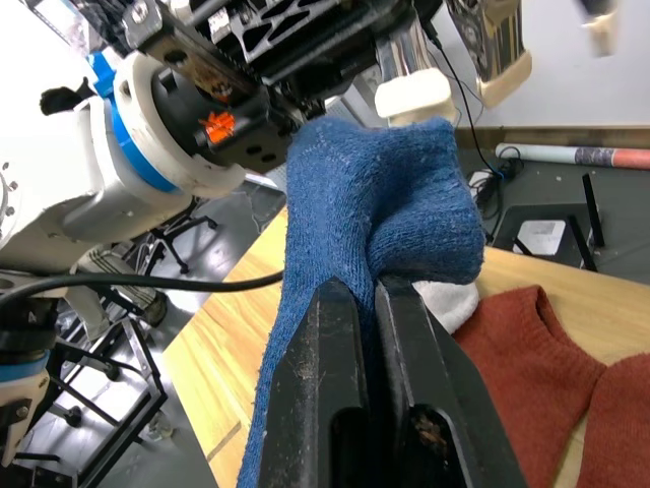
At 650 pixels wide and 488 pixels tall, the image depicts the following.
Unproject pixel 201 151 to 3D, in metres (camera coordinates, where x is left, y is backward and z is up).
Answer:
(0.051, -0.163, 0.036)

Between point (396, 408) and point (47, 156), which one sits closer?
point (396, 408)

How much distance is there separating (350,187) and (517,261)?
258 millimetres

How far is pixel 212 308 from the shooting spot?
55.1 centimetres

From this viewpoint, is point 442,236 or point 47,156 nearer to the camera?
point 442,236

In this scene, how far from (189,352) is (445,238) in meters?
0.483

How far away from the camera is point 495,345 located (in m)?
0.279

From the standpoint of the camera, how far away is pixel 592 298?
0.261 meters

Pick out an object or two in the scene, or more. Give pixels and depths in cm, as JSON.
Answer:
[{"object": "blue sock", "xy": [367, 202], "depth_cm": 10.2}]

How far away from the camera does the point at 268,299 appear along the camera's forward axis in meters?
0.486

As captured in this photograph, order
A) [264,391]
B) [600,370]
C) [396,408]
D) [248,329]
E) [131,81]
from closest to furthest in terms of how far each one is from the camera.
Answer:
[396,408] < [264,391] < [131,81] < [600,370] < [248,329]

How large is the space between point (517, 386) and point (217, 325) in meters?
0.375

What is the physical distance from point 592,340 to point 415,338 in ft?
0.769

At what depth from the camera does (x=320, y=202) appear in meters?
0.108

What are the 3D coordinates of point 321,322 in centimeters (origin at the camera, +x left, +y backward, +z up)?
(0.1, -7.3, -1.5)

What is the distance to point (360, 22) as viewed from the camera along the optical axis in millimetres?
118

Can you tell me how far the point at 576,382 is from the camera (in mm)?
235

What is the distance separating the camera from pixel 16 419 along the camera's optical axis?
0.216 metres
